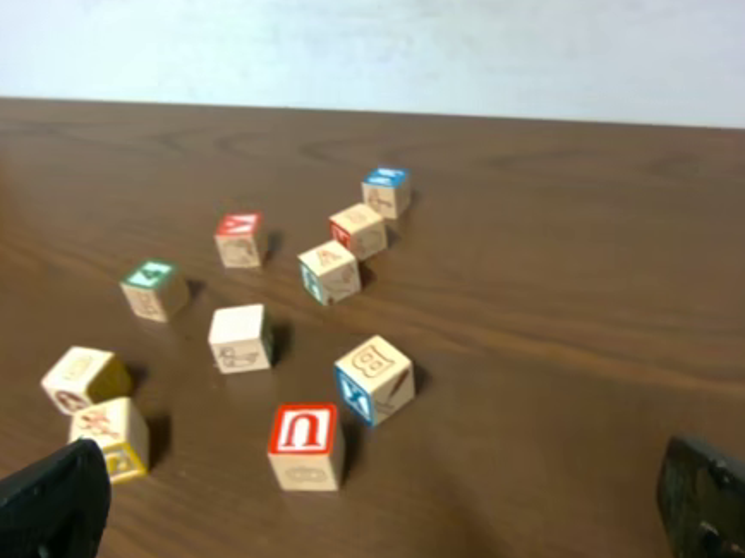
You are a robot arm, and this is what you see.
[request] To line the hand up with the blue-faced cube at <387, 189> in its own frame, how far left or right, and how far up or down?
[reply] right: 9 mm, down: 44 mm
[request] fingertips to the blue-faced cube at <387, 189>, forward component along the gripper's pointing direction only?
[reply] 356 mm
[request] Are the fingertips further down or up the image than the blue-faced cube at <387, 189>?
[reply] down
